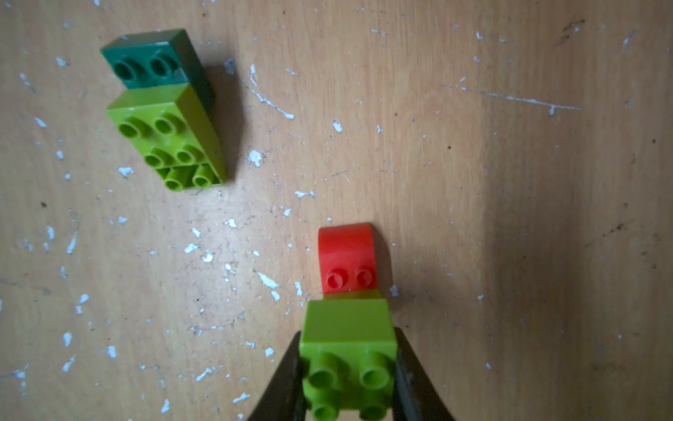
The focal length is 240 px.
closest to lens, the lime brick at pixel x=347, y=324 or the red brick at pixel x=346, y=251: lime brick
